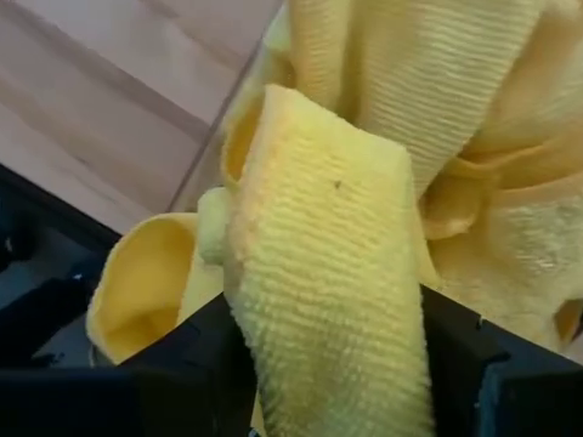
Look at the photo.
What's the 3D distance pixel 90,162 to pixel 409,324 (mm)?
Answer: 236 mm
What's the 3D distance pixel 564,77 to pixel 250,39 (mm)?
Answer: 154 mm
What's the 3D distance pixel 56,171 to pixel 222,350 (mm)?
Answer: 241 mm
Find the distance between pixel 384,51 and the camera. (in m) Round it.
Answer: 0.12 m
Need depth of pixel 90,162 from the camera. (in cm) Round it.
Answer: 25 cm
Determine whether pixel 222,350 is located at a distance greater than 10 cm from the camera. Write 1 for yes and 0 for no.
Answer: 0
